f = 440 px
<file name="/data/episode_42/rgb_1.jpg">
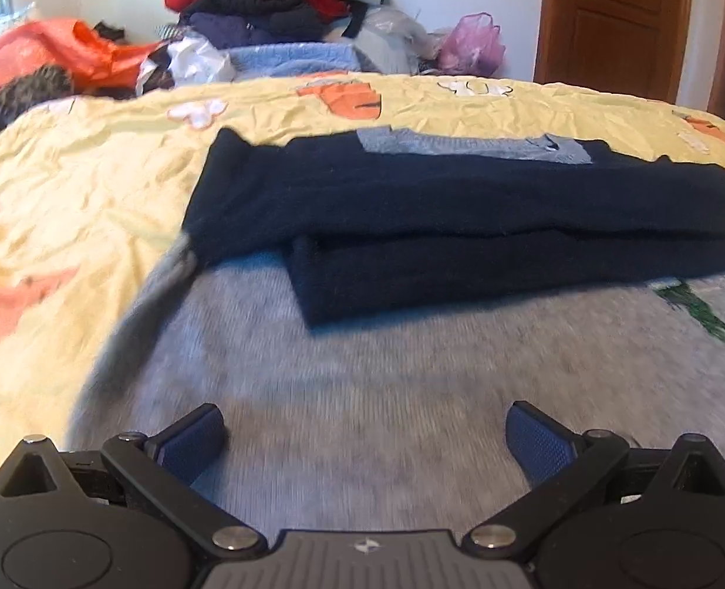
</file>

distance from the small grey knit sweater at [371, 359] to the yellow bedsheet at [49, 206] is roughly 29.4 cm
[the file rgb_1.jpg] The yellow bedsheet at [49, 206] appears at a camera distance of 28.0 cm.
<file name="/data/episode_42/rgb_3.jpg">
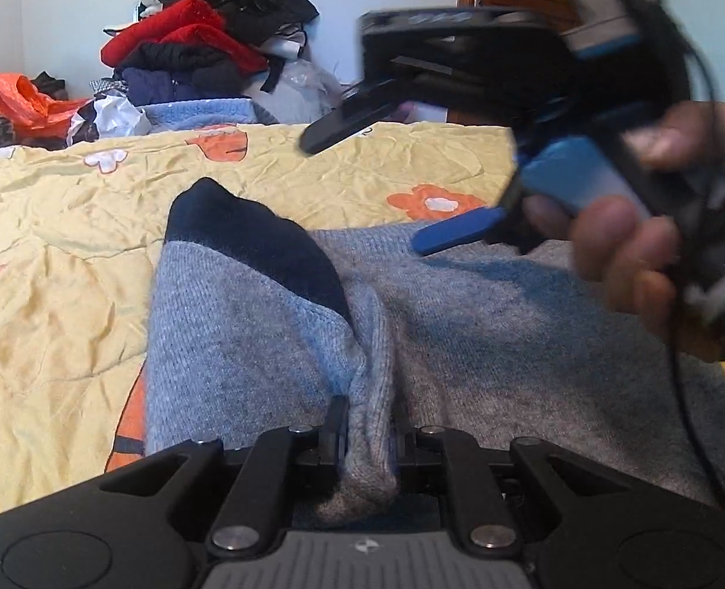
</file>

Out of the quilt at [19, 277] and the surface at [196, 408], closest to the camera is the surface at [196, 408].
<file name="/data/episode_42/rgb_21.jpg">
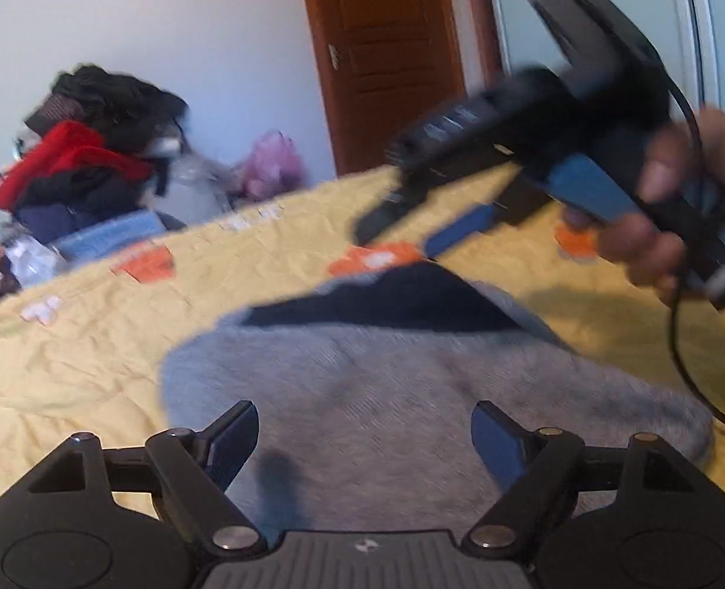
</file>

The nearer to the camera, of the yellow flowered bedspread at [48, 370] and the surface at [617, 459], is the surface at [617, 459].
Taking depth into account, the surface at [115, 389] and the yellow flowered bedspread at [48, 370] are 10.8 cm apart.
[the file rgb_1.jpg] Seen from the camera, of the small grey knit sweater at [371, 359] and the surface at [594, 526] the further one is the small grey knit sweater at [371, 359].
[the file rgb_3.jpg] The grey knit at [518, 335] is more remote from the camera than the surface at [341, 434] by 9.5 cm.
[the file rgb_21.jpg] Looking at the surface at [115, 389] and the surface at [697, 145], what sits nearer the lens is the surface at [697, 145].
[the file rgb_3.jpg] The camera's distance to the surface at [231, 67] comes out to 150.6 cm.
